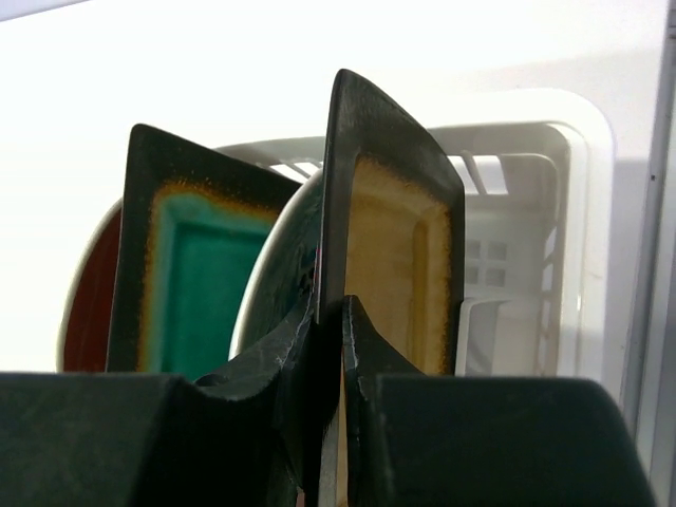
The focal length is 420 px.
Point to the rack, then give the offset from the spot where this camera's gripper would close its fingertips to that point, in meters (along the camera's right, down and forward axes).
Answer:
(528,212), offset (0.135, -0.046, 0.145)

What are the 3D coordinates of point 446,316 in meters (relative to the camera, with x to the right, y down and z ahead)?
(0.056, 0.038, 0.237)

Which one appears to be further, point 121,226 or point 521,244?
point 521,244

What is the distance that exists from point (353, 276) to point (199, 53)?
445 millimetres

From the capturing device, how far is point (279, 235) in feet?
0.525

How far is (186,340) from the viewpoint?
0.239 m

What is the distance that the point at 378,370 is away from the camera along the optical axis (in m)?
0.080

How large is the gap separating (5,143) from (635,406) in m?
0.871

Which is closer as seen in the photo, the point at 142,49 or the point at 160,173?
the point at 160,173

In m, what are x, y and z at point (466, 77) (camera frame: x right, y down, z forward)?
(0.099, -0.144, 0.343)

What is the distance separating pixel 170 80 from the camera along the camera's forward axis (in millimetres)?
498

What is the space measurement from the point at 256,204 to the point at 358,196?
13.6cm

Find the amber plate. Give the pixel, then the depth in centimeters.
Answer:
(396, 242), 18.3 centimeters

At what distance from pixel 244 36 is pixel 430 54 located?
21.8 cm

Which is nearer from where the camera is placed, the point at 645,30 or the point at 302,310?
the point at 302,310

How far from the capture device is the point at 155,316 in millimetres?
216

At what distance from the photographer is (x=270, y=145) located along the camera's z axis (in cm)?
24.9

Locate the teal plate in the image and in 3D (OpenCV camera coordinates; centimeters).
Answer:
(195,275), at (-8.8, 1.4, 24.2)

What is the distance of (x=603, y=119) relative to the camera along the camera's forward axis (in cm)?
16.9

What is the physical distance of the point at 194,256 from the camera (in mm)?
240
